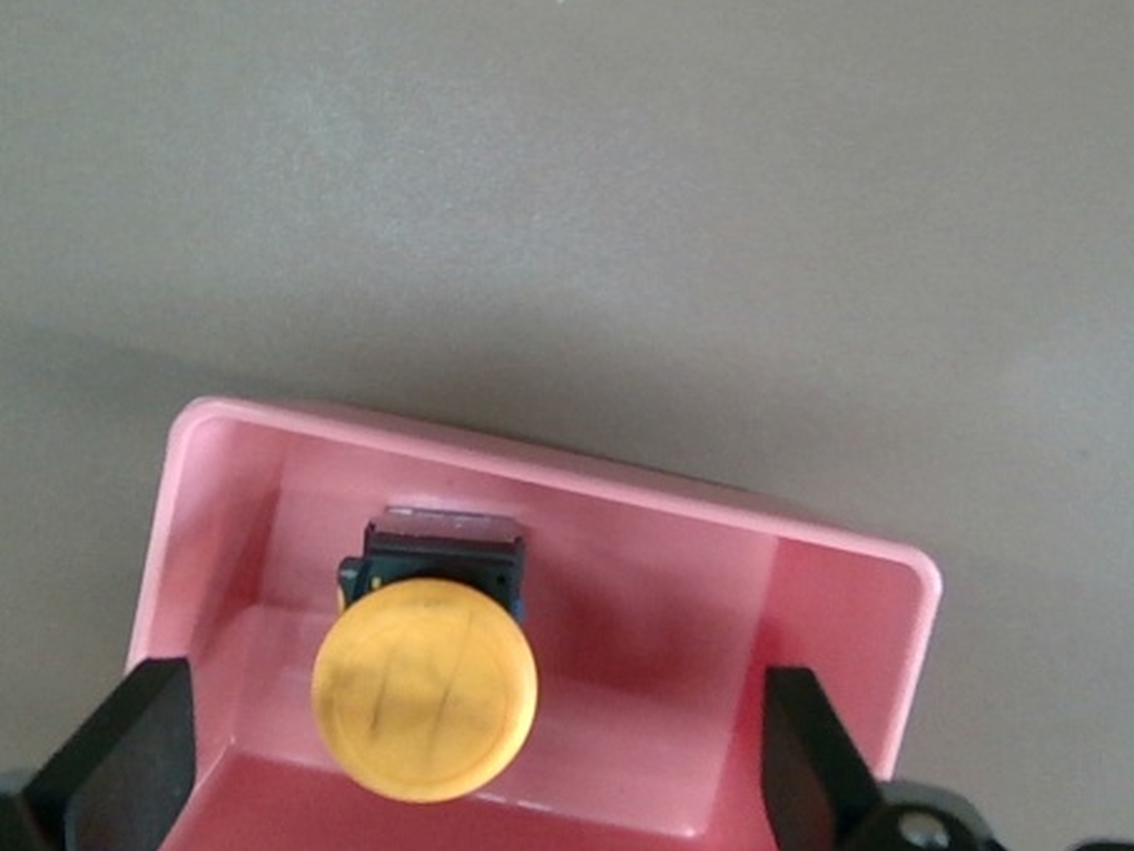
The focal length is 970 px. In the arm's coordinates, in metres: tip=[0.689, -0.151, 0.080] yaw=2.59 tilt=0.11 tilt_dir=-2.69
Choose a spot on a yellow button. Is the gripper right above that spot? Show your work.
Yellow button: at (422, 686)
Where the gripper would land: (486, 688)
Offset right in the picture ≈ -0.011 m
Offset up in the picture ≈ 0.000 m
Picture right, in the arm's axes = (cos(yaw), sin(yaw)) = (cos(2.59), sin(2.59)) = (-0.852, 0.524)
Picture up, in the arm's axes = (-sin(yaw), cos(yaw)) = (-0.524, -0.852)
Move = offset right × picture right + offset up × picture up = -0.011 × (-0.852, 0.524) + 0.000 × (-0.524, -0.852) = (0.009, -0.006) m
Goal = tip + move = (0.689, -0.151) + (0.009, -0.006) = (0.698, -0.157) m
Distance to move = √(0.009² + (-0.006)²) = 0.011 m
Lined up (within 0.02 m)? 0.011 < 0.02, so yes
